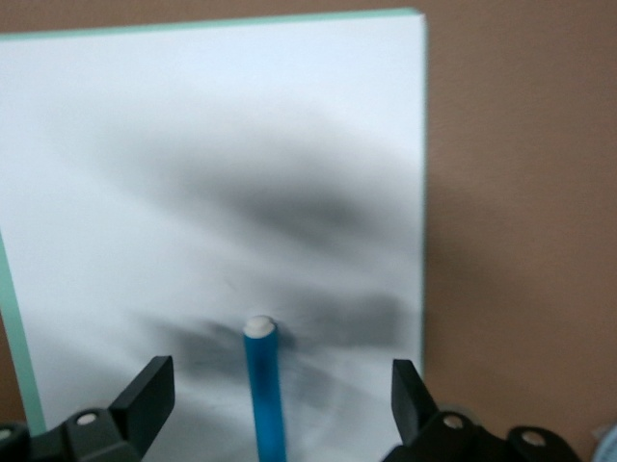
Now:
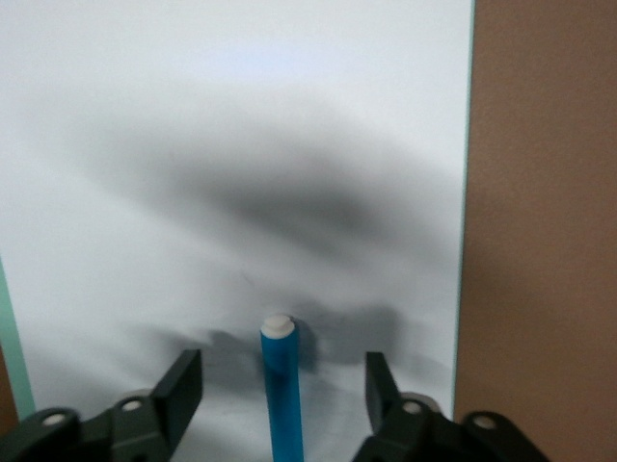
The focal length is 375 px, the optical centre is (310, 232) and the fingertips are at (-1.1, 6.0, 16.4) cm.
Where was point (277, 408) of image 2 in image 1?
[260, 403]
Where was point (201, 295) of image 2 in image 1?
[193, 288]
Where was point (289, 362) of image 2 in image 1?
[269, 361]
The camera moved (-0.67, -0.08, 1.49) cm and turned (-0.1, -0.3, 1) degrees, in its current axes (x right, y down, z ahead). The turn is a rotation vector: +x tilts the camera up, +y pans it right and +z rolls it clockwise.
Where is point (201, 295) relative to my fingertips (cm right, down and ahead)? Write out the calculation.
Match in image 1: (193, 288)
Lens distortion: small
With the camera's turn undone = (193, 288) rotated by (0.1, 0.3, -1) degrees = (196, 289)
Shift in y = 289 − 295 = -6 px, too small to triangulate
Depth ≈ 17.3 cm
Right of the camera = (x − centre x) × depth / focal length = (201 − 310) × 17.3 / 375 = -5.0 cm
Down from the camera = (y − centre y) × depth / focal length = (295 − 232) × 17.3 / 375 = 2.9 cm
Offset = (right, down, depth) − fingertips = (-5.0, 2.9, 17.3) − (-1.1, 6.0, 16.4) = (-3.9, -3.1, 0.9) cm
Is that point where the fingertips would close? no
